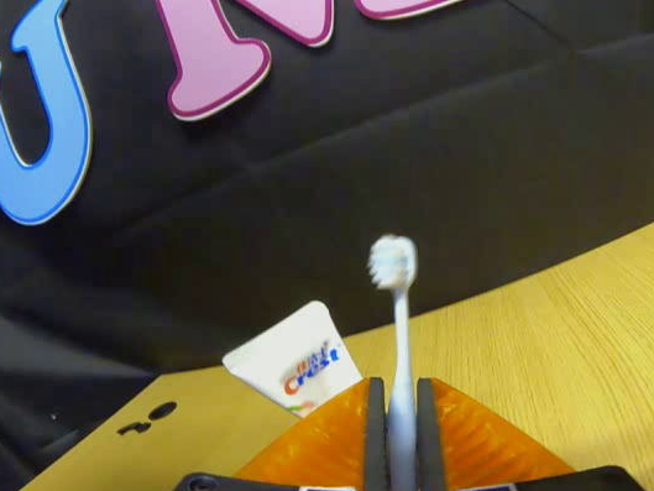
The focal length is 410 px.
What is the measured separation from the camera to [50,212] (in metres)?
0.460

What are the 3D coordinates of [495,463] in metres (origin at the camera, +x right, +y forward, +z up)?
(0.041, 0.084, -0.067)

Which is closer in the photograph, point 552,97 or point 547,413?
point 547,413

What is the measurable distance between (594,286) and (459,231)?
0.483 ft

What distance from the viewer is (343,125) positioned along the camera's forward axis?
35.0 cm

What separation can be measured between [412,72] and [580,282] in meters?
0.271

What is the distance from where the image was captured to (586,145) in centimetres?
30.7

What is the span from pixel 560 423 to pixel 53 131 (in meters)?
0.610

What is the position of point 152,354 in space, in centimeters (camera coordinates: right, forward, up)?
(-28.8, 58.5, -20.4)

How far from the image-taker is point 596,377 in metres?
0.203

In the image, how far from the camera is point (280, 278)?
17.93 inches

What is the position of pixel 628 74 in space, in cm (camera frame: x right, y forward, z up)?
(28.0, 26.2, 18.0)

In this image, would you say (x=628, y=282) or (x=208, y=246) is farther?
(x=208, y=246)

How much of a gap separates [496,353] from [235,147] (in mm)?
324

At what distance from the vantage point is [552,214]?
0.349 m

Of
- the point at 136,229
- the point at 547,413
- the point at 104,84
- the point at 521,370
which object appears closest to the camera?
the point at 547,413

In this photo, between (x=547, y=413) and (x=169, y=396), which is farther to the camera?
(x=169, y=396)

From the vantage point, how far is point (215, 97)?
356 mm

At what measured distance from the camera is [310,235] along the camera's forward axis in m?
0.416

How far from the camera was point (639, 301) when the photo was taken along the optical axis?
23.8cm

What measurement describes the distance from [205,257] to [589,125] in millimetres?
444

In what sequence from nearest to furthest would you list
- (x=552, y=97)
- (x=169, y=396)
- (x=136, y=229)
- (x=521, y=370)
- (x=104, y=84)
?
(x=521, y=370), (x=552, y=97), (x=104, y=84), (x=136, y=229), (x=169, y=396)

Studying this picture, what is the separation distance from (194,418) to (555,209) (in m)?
0.498
